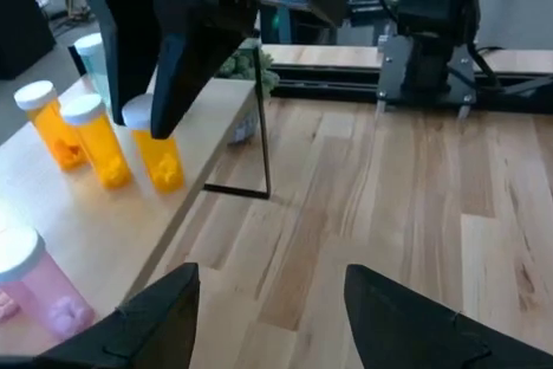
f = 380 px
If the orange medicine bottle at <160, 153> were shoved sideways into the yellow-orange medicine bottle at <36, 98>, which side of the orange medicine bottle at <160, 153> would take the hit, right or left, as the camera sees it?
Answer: left
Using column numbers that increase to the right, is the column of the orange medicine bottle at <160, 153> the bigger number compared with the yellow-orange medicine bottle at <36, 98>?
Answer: yes
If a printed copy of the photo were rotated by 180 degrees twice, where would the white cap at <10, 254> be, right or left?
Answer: left
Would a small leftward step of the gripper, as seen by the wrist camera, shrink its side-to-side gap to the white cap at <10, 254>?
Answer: yes
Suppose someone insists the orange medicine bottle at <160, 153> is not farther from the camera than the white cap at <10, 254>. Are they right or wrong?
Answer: wrong
